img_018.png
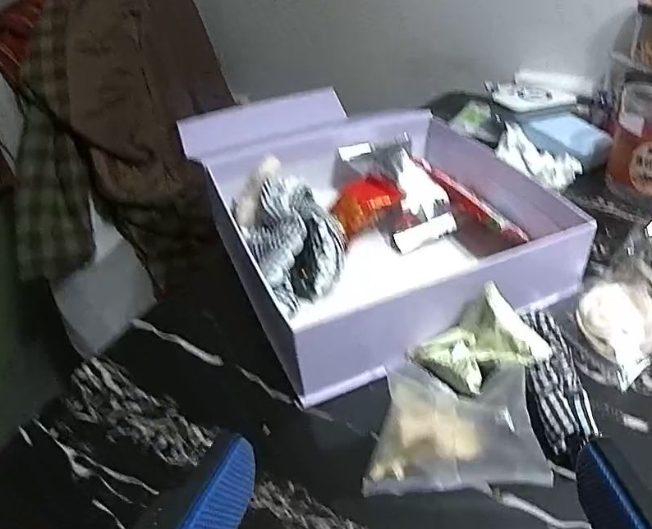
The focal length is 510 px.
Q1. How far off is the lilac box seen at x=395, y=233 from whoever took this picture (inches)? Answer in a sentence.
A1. Along the camera's viewing axis, the lilac box seen at x=395, y=233 is 15.2 inches out.

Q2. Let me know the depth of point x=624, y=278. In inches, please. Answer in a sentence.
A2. From where the picture was taken, point x=624, y=278 is about 12.2 inches away.

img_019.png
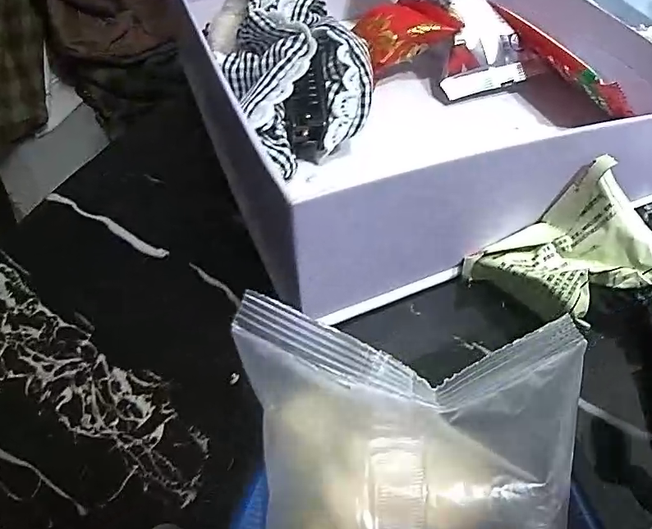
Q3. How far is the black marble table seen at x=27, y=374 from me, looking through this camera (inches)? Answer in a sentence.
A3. The camera's distance to the black marble table seen at x=27, y=374 comes out to 6.3 inches.

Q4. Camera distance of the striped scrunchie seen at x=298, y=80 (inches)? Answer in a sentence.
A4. Measured from the camera, the striped scrunchie seen at x=298, y=80 is 7.5 inches away.

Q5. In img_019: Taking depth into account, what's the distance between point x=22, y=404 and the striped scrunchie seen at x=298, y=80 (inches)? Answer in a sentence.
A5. From point x=22, y=404 to the striped scrunchie seen at x=298, y=80 it is 6.3 inches.

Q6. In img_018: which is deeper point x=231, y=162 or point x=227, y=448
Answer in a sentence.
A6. For point x=231, y=162 versus point x=227, y=448, the deeper object is point x=231, y=162.

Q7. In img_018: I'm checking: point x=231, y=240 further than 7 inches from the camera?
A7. Yes.

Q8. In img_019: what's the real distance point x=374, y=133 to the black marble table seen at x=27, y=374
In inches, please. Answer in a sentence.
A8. Measured point to point, point x=374, y=133 and the black marble table seen at x=27, y=374 are 7.2 inches apart.

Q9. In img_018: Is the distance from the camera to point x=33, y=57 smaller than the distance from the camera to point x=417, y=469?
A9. No.

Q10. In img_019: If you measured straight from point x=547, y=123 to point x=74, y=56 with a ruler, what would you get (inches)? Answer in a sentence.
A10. In the real scene, point x=547, y=123 and point x=74, y=56 are separated by 23.9 inches, point to point.

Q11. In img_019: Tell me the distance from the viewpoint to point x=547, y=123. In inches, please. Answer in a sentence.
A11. Point x=547, y=123 is at a depth of 9.5 inches.

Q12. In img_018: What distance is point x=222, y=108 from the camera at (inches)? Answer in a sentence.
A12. The distance between the lens and point x=222, y=108 is 37.2 inches.

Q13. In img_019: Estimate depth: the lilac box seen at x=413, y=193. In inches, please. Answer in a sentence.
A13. Measured from the camera, the lilac box seen at x=413, y=193 is 5.5 inches away.

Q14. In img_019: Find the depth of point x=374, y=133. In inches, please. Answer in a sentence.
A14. Point x=374, y=133 lies at roughly 9.2 inches from the camera.

